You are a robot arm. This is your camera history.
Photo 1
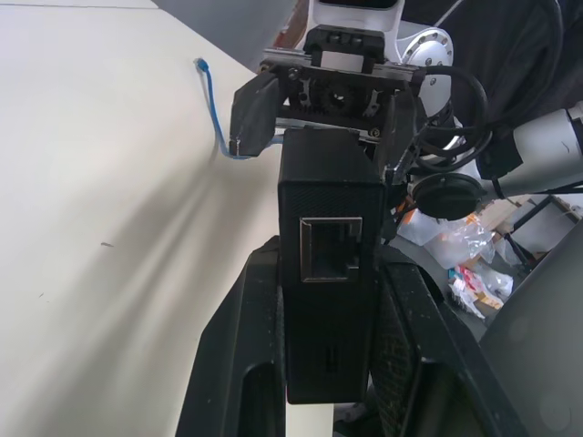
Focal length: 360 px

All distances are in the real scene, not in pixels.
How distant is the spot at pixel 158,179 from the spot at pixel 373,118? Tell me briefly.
They're about 17.7 centimeters apart.

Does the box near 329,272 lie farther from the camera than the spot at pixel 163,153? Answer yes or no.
no

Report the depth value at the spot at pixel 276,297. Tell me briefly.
It's roughly 7.0 centimeters from the lens.

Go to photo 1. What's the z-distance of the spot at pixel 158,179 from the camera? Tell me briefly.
About 27.4 centimeters.

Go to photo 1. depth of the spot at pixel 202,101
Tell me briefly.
I'd say 41.5 centimeters.

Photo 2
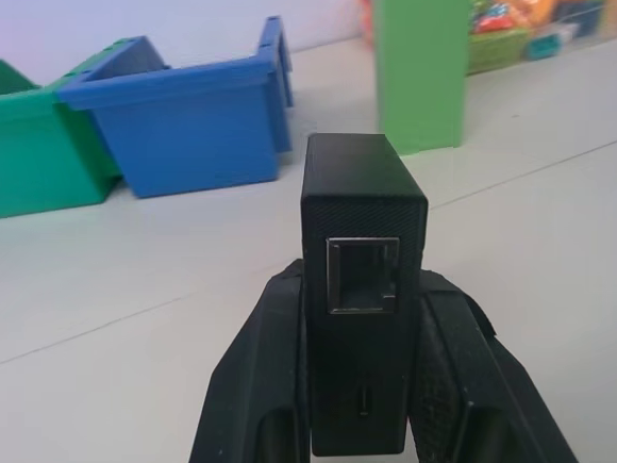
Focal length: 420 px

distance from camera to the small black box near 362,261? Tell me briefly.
About 6.9 centimeters from the camera.

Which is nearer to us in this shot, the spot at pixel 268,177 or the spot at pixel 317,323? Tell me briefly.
The spot at pixel 317,323, I think.

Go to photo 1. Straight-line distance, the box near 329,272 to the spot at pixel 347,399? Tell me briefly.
3.5 centimeters or so.

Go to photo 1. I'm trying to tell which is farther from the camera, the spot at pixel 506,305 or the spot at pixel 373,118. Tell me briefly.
I'd go with the spot at pixel 506,305.

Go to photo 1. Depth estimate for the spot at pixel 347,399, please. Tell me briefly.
Roughly 8.5 centimeters.

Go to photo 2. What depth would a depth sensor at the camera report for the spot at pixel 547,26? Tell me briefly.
40.2 centimeters from the camera.

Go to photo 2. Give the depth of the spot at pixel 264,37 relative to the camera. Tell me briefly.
Approximately 31.2 centimeters.

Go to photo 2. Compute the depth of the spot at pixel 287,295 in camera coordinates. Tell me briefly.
7.4 centimeters or so.

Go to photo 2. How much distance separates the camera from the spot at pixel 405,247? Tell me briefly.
I'd say 6.8 centimeters.

